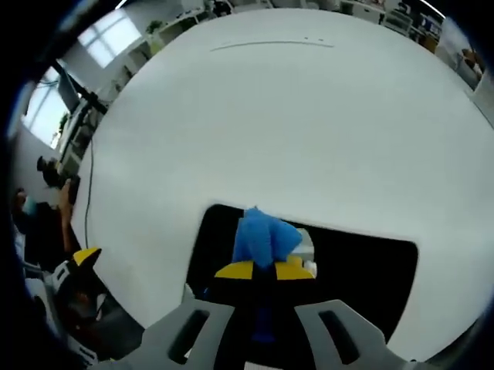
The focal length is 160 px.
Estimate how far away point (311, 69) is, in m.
0.215
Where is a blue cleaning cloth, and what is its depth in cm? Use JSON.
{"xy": [266, 239], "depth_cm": 10.8}
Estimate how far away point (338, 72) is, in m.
0.205
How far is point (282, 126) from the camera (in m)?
0.186
